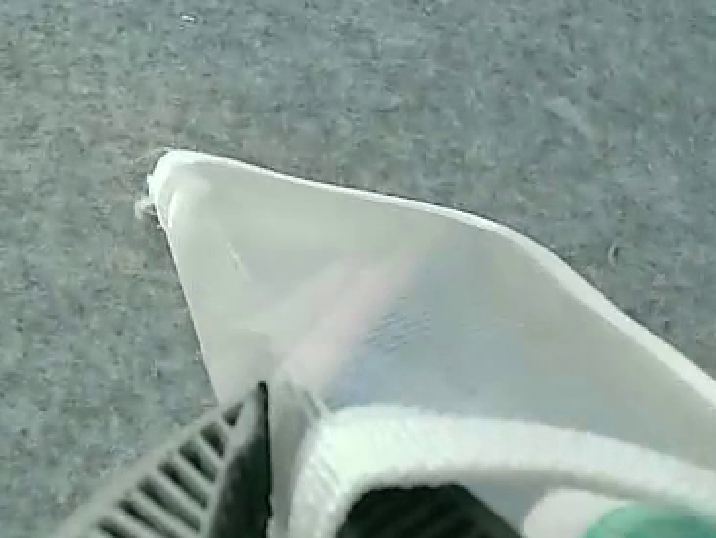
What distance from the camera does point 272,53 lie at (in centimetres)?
39.9

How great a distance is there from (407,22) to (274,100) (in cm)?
8.2

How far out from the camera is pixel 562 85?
1.393ft

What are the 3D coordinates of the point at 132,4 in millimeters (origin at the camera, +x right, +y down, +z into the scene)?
(-98, -114, 392)

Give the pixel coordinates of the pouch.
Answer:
[427, 304]

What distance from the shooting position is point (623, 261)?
386 mm

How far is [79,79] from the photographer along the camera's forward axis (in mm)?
366

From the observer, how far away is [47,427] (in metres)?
0.297

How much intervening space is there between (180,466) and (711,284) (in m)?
0.335

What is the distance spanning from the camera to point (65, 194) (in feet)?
1.112

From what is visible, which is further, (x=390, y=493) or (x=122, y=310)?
(x=122, y=310)

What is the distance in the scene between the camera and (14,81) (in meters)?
0.359

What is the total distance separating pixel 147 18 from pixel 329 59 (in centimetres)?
8.1

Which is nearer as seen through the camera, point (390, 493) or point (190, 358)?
point (390, 493)

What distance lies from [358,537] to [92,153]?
0.279 metres

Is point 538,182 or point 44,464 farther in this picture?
point 538,182

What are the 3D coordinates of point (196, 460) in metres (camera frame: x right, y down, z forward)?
(-0.021, 0.025, 0.112)

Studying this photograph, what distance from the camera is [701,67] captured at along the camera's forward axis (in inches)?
17.79
